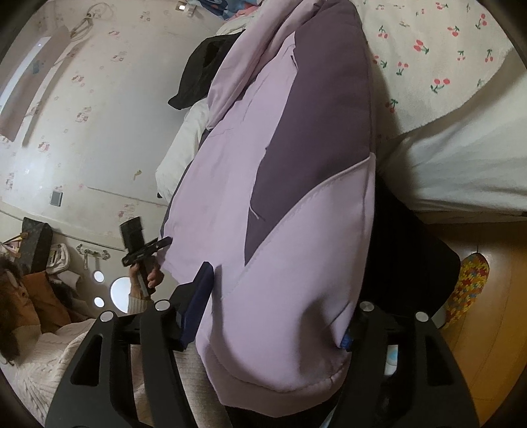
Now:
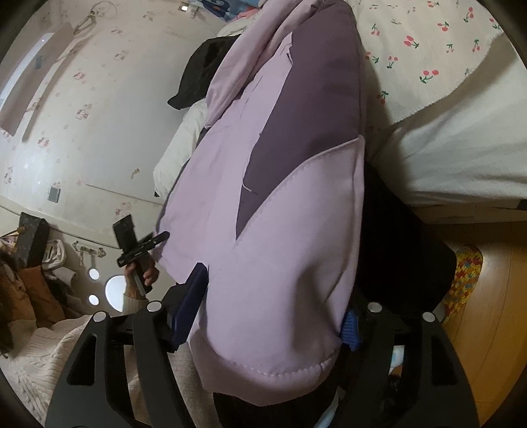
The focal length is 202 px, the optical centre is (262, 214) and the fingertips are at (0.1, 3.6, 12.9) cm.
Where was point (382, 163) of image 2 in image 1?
[389, 170]
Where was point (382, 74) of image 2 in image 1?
[391, 81]
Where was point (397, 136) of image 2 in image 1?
[406, 144]
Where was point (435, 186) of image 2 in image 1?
[442, 195]
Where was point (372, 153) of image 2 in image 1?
[379, 160]
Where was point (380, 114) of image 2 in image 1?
[389, 123]
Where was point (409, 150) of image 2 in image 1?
[417, 159]
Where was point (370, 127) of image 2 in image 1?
[378, 136]
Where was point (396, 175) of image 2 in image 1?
[403, 182]
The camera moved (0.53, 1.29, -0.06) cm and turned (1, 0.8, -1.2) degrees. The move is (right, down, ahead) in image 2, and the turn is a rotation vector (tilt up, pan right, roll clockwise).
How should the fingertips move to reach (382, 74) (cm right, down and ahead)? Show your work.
Match in image 1: (391, 81)
Lens distortion: too large to triangulate
Estimated depth ≈ 11.5 cm
Right of the camera ≈ 10.0 cm
Down from the camera ≈ -11.6 cm
From the fingertips = (right, down, depth) - fingertips = (10.0, -11.6, 11.5) - (0.1, 3.6, 12.9) = (9.9, -15.2, -1.4) cm
Between the fingers? no
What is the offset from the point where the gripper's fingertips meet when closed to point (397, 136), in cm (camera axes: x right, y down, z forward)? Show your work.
Match in image 1: (406, 144)
Lens distortion: too large to triangulate
Estimated depth ≈ 13.1 cm
Right of the camera ≈ 11.2 cm
Down from the camera ≈ -6.5 cm
From the fingertips = (right, down, depth) - fingertips = (11.2, -6.5, 13.1) - (0.1, 3.6, 12.9) = (11.1, -10.1, 0.2) cm
Between the fingers? no
